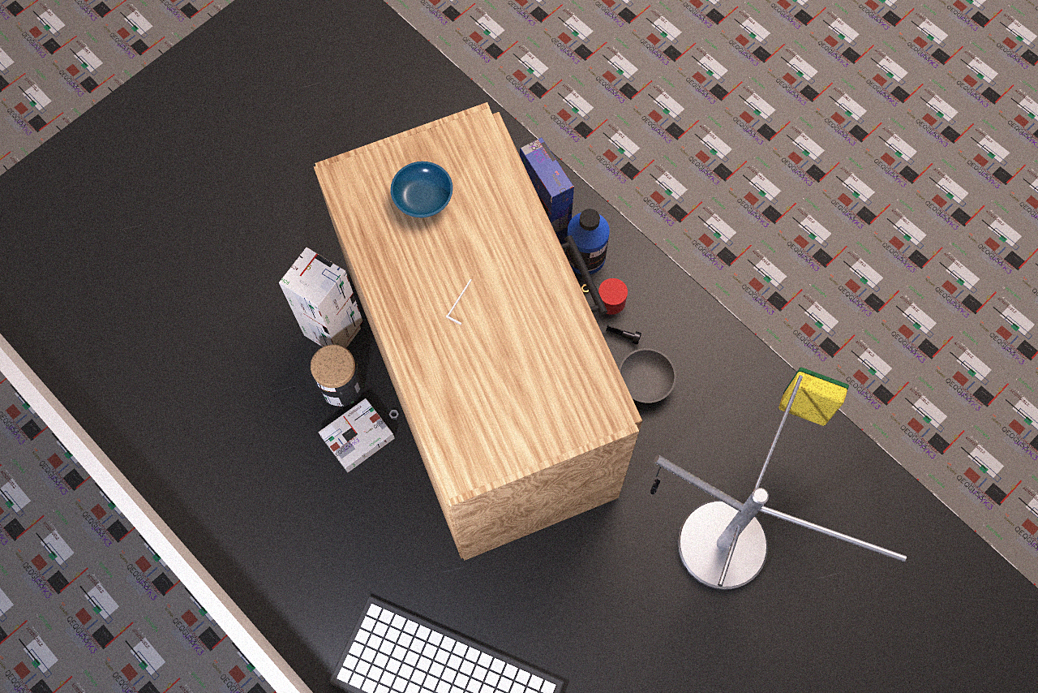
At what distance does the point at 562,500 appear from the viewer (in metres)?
1.615

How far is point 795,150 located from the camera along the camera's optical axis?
274.8cm

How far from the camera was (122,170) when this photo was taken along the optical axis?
1.951 meters

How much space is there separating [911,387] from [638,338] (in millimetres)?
978

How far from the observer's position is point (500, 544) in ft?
5.656

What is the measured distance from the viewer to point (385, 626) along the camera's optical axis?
1.674 m

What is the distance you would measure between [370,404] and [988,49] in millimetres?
1887

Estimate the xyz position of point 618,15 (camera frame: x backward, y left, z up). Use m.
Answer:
(-2.881, -0.240, 0.798)

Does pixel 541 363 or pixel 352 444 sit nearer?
pixel 541 363

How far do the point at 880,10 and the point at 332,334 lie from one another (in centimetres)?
179.5

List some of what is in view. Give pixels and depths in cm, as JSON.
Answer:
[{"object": "bolt", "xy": [626, 334], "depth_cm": 183.0}, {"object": "bottle", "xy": [589, 239], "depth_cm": 178.3}]

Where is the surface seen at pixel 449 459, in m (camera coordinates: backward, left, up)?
(-1.421, 0.083, -0.135)

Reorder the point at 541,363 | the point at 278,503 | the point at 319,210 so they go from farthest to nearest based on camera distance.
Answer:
1. the point at 319,210
2. the point at 278,503
3. the point at 541,363

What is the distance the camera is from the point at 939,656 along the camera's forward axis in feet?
5.483

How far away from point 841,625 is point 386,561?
2.145 feet

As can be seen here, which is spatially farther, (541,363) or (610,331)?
(610,331)

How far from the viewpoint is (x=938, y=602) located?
1698mm

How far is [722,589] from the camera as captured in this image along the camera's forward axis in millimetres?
1700
